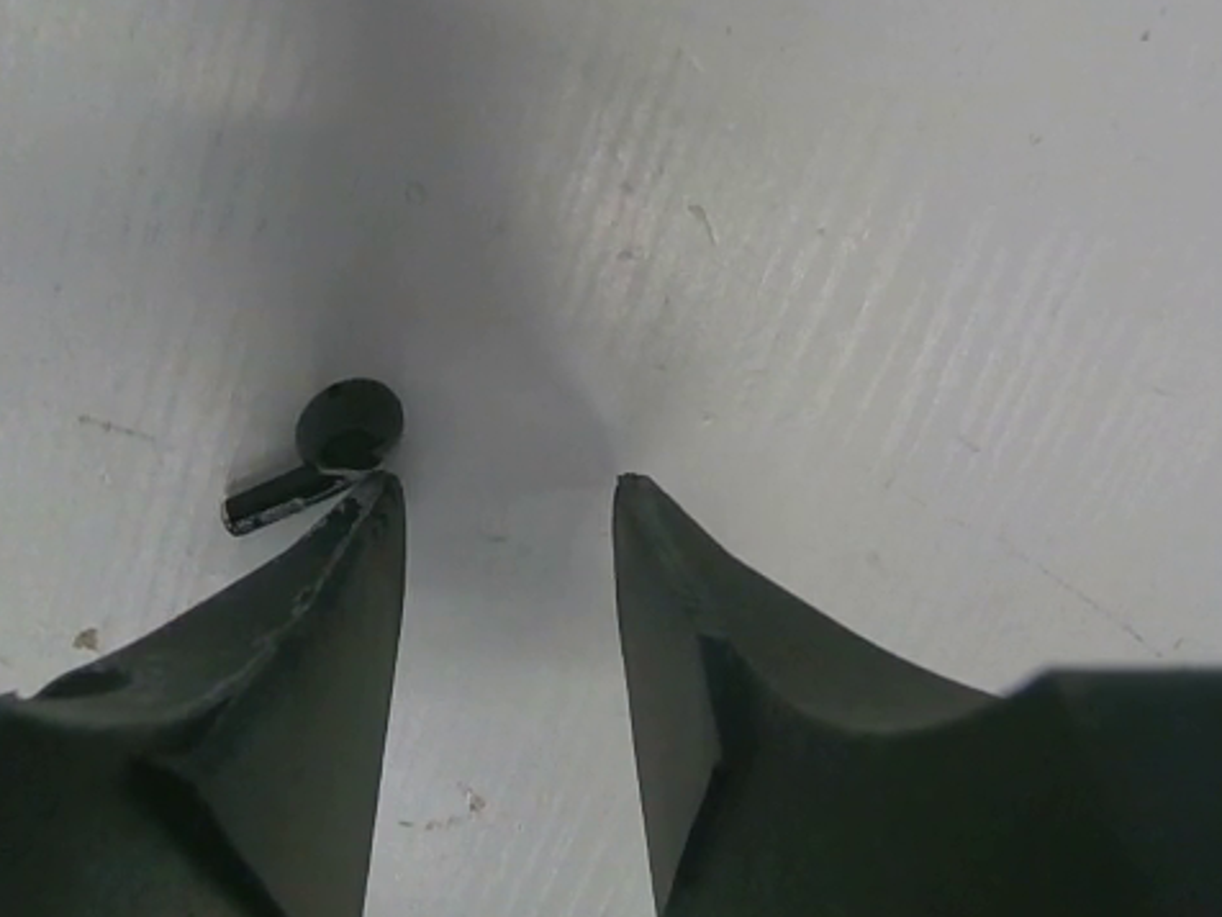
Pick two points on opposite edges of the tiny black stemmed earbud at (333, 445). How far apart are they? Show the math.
Actual size ≈ 3.2 cm
Edge pixels: (243, 536), (390, 389)
Apparent size = √((390 - 243)² + (536 - 389)²) = 208 px
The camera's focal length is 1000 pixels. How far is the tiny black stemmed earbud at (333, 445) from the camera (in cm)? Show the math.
Depth = focal length · actual size / apparent size = 1000 · 3.2 / 208 = 15.4 cm
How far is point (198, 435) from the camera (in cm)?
14.6
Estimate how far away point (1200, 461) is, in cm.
17.4
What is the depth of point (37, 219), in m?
0.132
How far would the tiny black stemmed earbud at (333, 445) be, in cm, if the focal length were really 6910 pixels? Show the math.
Depth = focal length · actual size / apparent size = 6910 · 3.2 / 208 = 106.3 cm
